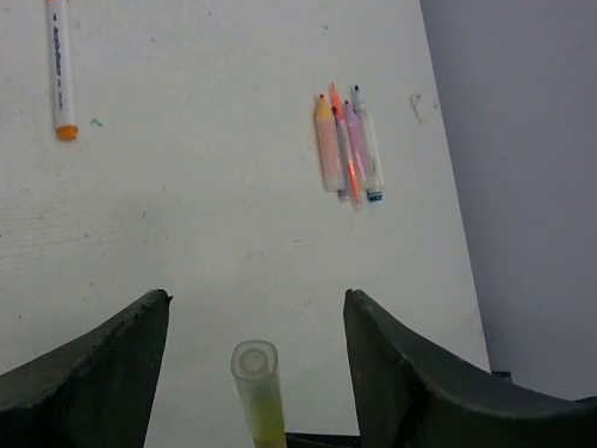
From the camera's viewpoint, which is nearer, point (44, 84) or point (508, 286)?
point (44, 84)

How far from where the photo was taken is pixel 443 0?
0.789 meters

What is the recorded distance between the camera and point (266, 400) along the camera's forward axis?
0.471 feet

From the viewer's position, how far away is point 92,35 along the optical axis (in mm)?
315

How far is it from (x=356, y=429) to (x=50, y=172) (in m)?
0.364

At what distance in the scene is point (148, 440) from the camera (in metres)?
0.300

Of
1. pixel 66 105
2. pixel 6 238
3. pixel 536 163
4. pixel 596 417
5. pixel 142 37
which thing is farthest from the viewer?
pixel 536 163

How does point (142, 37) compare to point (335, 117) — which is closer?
point (142, 37)

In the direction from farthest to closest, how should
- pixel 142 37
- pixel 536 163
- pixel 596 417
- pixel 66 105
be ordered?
pixel 536 163
pixel 142 37
pixel 66 105
pixel 596 417

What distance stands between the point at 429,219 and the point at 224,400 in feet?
1.347

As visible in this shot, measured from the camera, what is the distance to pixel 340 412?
1.464 ft

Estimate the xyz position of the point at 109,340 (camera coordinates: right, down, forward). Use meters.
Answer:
(-0.041, 0.025, 0.099)

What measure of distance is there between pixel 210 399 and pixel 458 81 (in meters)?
0.664

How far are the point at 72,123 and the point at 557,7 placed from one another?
0.704 metres

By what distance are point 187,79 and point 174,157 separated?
70 millimetres

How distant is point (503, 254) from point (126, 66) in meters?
0.641

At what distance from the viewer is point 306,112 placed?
481 millimetres

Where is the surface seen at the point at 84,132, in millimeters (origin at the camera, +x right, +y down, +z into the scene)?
(-141, -60, 300)

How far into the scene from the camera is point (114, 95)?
32.0 cm

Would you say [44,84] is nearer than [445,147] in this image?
Yes

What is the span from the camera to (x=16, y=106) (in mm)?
271

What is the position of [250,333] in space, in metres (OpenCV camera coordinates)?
(-0.039, 0.089, 0.380)

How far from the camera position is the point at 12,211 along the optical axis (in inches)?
10.25
